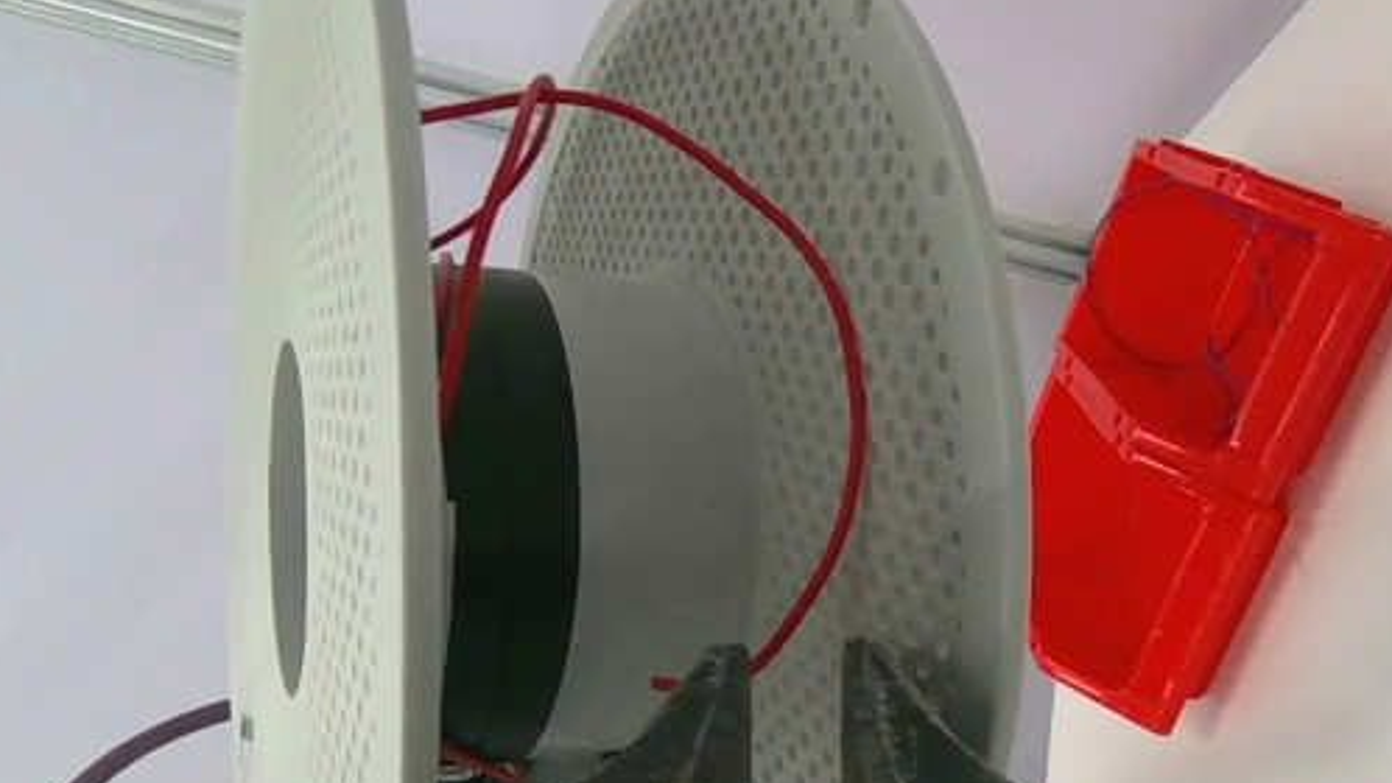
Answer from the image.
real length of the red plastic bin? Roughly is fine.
26 cm
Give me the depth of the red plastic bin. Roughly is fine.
61 cm
